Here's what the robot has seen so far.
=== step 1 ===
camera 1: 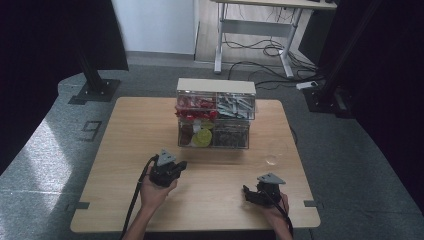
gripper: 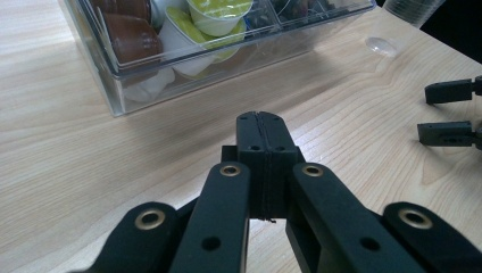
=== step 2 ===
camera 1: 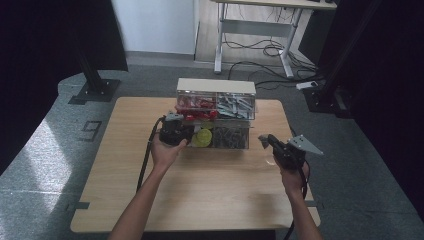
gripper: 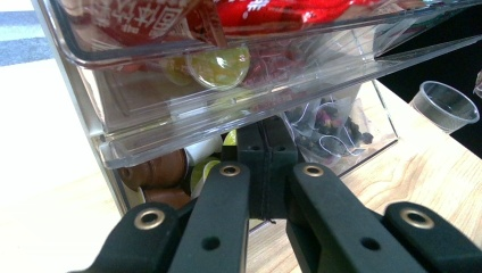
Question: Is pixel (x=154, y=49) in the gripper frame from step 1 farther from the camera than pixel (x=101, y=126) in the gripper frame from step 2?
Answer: Yes

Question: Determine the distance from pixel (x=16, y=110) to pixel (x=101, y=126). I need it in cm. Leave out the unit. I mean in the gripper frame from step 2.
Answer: 23.8

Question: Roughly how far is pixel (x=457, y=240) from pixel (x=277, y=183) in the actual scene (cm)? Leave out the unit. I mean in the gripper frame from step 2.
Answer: 5.0

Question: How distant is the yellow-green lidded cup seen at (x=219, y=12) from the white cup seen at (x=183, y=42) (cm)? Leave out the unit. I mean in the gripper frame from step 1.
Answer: 3.6

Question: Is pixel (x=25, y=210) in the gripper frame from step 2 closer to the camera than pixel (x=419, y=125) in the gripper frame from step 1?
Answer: Yes

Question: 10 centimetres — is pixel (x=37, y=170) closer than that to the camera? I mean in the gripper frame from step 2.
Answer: No

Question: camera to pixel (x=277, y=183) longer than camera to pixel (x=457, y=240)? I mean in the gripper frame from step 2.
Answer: Yes

